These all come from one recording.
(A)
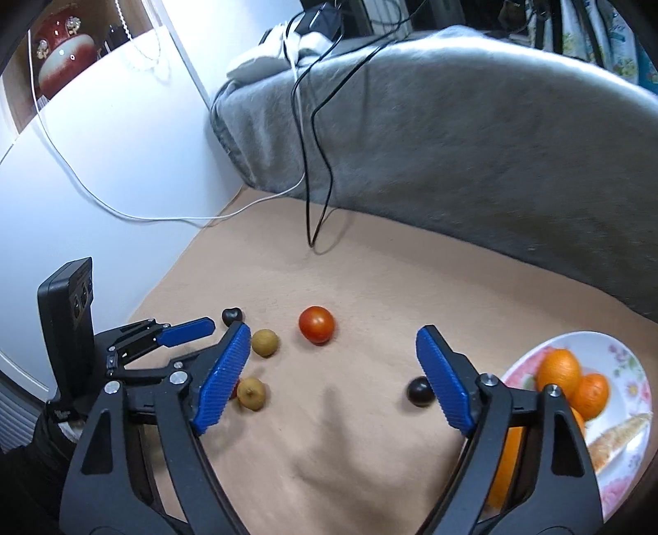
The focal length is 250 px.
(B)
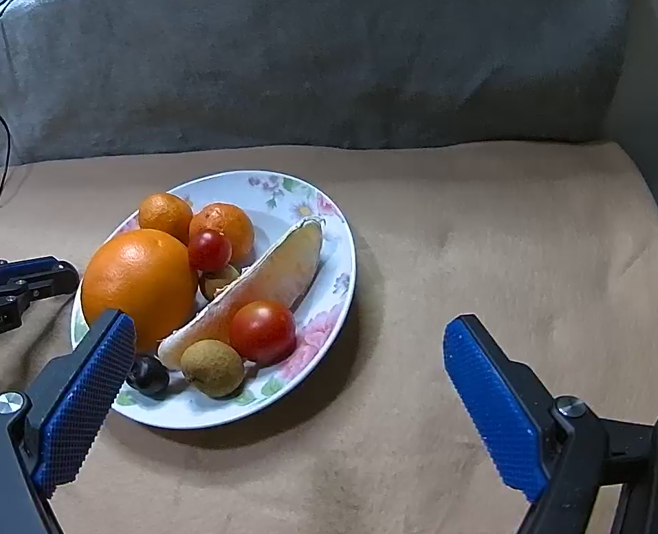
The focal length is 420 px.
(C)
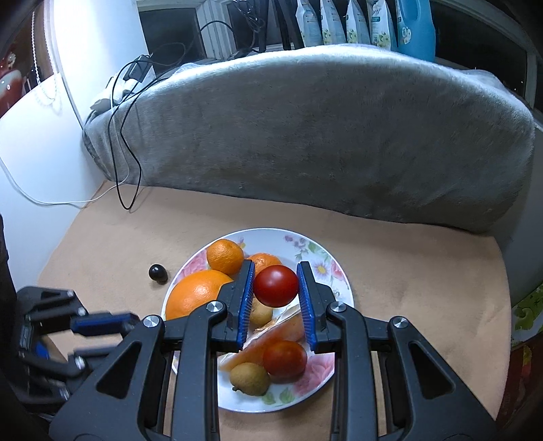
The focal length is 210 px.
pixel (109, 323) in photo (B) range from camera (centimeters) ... 10.2
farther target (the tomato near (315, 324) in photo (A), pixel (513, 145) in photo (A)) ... tomato near (315, 324) in photo (A)
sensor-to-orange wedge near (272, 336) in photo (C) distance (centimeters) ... 13.8
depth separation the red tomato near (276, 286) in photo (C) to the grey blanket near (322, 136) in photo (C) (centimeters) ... 8.3
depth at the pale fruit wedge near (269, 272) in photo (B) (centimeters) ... 21.9
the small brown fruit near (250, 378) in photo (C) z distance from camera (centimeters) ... 11.1
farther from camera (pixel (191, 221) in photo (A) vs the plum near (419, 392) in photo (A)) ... pixel (191, 221) in photo (A)
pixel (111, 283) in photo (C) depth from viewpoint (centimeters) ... 23.2
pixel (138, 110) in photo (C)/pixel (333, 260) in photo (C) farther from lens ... pixel (138, 110) in photo (C)
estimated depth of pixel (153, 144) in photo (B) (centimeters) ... 36.4
